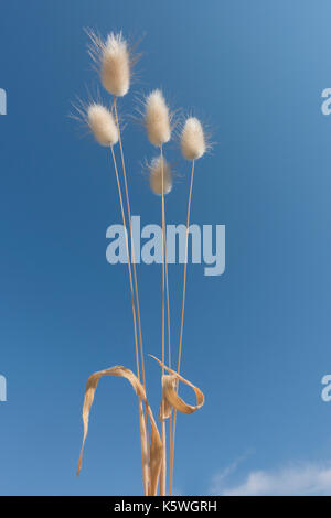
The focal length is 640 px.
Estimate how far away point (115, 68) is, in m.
0.306
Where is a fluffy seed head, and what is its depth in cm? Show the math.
Position in the image: (116, 65)
Edges: (113, 32), (117, 95)
Span in the image = sqrt((117 - 113)^2 + (95 - 32)^2) = 63 px
Physical span: about 3.0 cm
Depth = focal length * physical span / span in the image = 640 * 3.0 / 63 = 30.5 cm
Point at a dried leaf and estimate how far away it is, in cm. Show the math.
Position in the image: (141, 396)
Edges: (98, 371), (156, 493)
Span in the image = sqrt((156 - 98)^2 + (493 - 371)^2) = 135 px
Physical span: about 5.6 cm
Depth = focal length * physical span / span in the image = 640 * 5.6 / 135 = 26.5 cm
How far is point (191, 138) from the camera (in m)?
0.317
